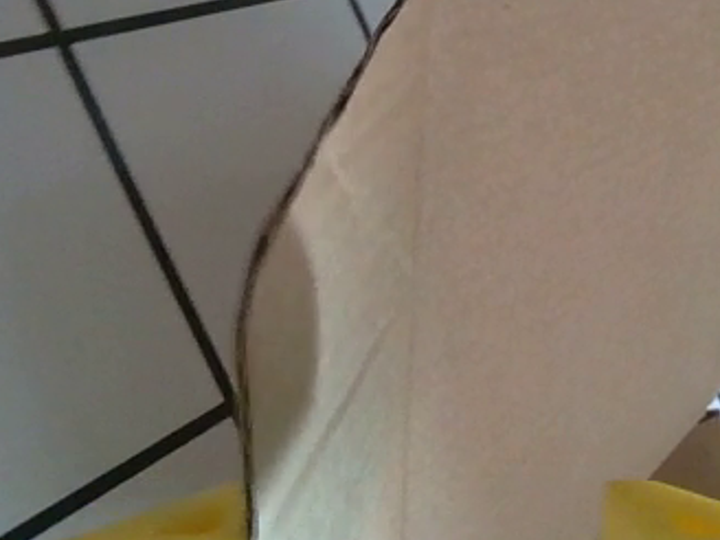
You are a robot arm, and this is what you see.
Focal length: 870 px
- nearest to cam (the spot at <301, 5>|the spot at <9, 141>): The spot at <9, 141>
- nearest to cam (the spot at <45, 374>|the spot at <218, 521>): The spot at <218, 521>
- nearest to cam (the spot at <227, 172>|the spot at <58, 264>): The spot at <58, 264>
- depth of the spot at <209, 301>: 8.8 inches
